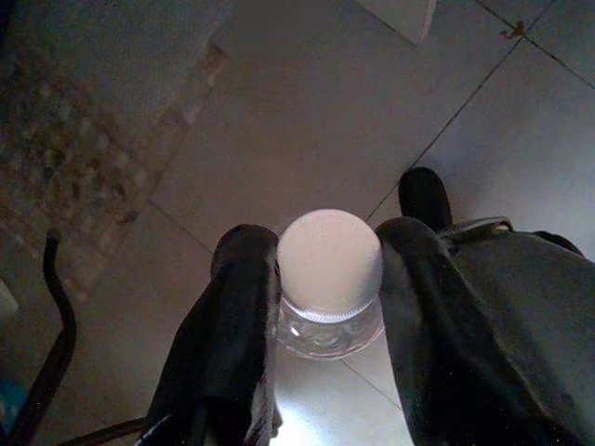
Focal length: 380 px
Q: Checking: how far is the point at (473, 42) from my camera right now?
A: 545 millimeters
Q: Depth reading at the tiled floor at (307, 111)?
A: 624 millimeters
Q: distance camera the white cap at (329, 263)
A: 92 millimeters
